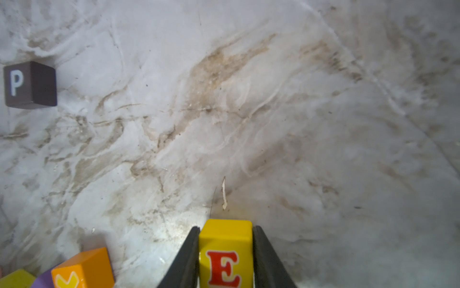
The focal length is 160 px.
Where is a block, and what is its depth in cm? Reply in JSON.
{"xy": [226, 236], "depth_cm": 7.9}
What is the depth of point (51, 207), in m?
0.135
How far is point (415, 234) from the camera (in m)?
0.081
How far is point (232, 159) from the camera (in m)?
0.101
